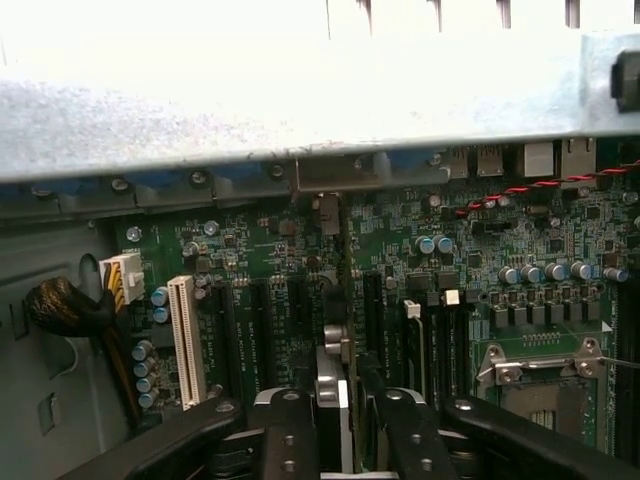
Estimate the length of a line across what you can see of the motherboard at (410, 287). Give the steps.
Real span ≈ 26.7 cm
Edge pixels: (143, 267), (617, 304)
Apparent span = √((617 − 143)² + (304 − 267)²) = 475 px
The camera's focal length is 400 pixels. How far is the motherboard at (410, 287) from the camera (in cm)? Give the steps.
Distance = focal length × real span ÷ apparent span = 400 × 26.7 ÷ 475 = 22.5 cm
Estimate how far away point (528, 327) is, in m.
0.222
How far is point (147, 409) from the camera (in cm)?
22.0
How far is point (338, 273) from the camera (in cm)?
21.5
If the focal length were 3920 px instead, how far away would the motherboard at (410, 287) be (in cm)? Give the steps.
Distance = focal length × real span ÷ apparent span = 3920 × 26.7 ÷ 475 = 220.3 cm
